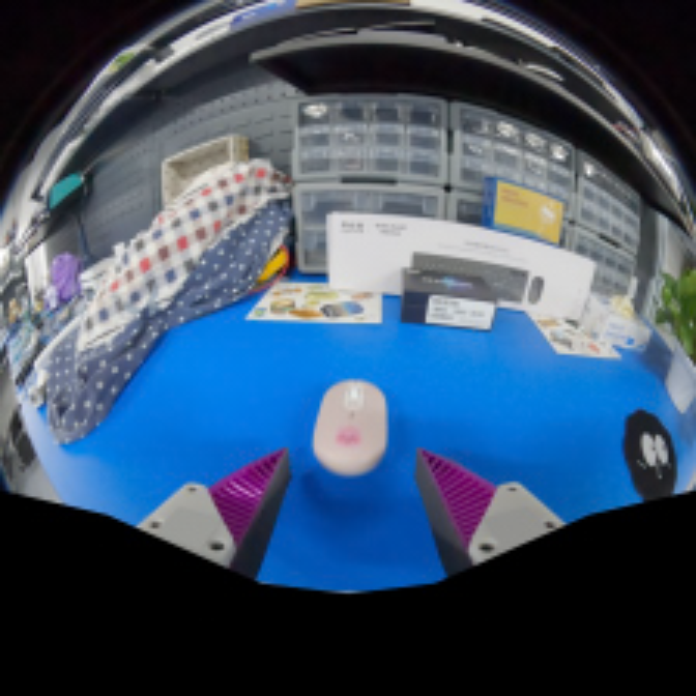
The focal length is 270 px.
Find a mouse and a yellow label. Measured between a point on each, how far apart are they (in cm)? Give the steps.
Mouse: pixel (352, 421), depth ≈ 21.1 cm
Yellow label: pixel (517, 206), depth ≈ 34.0 cm
Gap in the image plane ≈ 40.2 cm
Depth gap = 34.0 - 21.1 = 12.9 cm
Total distance = sqrt(gap in the image plane^2 + depth gap^2) = sqrt(40.2^2 + 12.9^2) = 42.2 cm
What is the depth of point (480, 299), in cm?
35.9
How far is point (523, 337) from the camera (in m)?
0.372
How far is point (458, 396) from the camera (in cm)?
27.3
